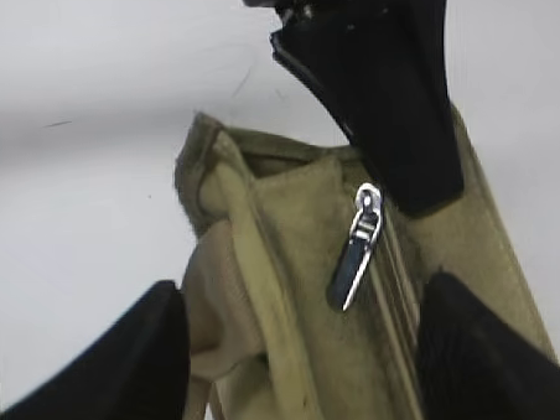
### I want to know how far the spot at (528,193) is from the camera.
43.7 centimeters

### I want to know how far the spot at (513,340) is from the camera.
9.1 centimeters

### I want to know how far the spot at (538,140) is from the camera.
46.2 centimeters

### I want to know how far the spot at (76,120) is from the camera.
47.5 centimeters

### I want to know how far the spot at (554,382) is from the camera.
8.0 centimeters

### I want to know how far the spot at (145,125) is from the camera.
47.4 centimeters

